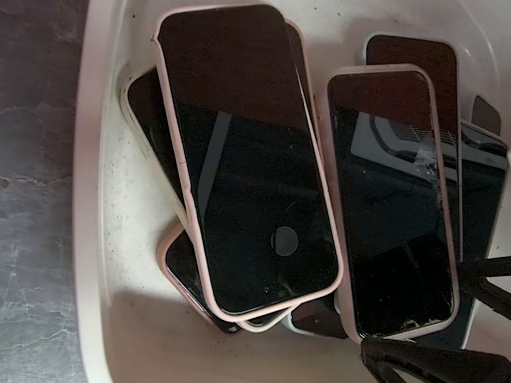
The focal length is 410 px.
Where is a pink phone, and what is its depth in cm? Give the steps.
Position in the image: (261, 220)
Opposite edges: (216, 7), (279, 309)
Span in the image = sqrt((279 - 216)**2 + (309 - 7)**2) = 309 px
Physical span ~ 14.9 cm
Depth = focal length * physical span / span in the image = 410 * 14.9 / 309 = 19.8 cm
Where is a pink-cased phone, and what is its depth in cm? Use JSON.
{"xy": [289, 304], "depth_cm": 20.6}
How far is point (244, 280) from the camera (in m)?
0.20
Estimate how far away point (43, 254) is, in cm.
21.5
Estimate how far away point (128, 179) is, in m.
0.23
